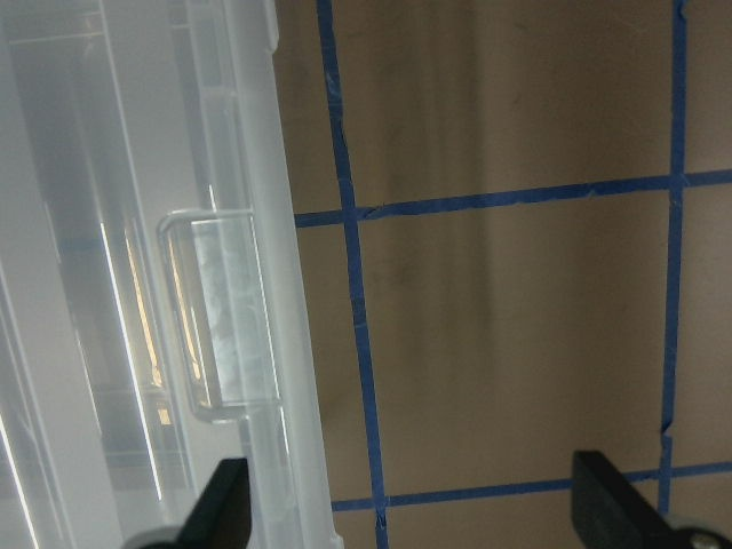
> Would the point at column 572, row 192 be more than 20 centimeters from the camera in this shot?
yes
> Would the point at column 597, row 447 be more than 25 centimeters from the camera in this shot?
yes
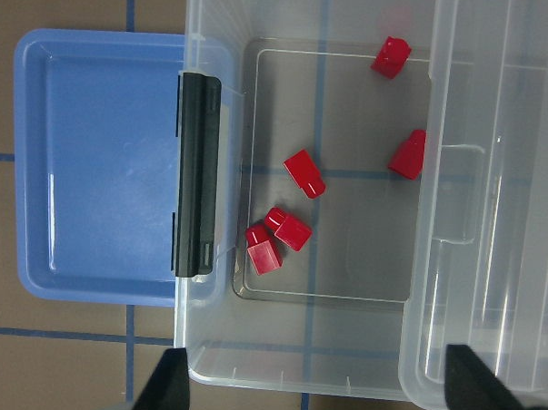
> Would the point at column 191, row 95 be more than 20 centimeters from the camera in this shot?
yes
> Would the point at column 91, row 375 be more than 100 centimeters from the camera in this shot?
no
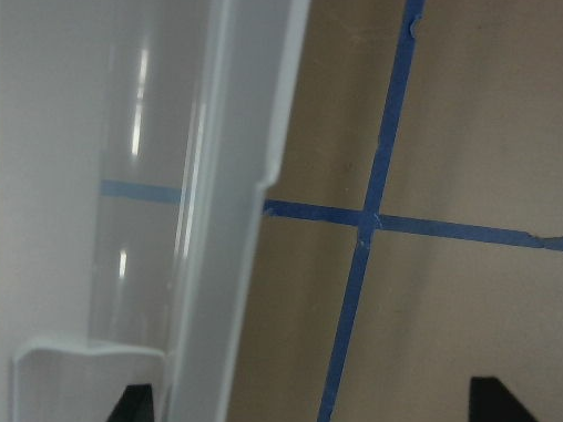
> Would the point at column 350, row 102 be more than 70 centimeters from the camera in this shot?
no
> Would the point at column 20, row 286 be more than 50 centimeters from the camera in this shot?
no
